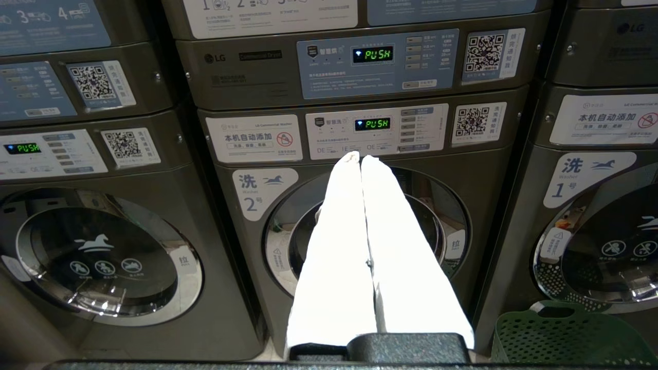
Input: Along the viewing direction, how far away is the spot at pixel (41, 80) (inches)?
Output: About 24.9 in.
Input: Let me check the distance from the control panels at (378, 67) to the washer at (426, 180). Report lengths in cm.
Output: Straight line: 28.9 cm.
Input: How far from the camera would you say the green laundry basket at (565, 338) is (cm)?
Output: I'd estimate 104.9 cm.
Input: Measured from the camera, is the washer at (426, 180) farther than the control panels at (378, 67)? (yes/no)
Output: yes
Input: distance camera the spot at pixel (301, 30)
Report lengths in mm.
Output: It's 574 mm away.
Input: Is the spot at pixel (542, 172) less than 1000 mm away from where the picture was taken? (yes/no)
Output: yes
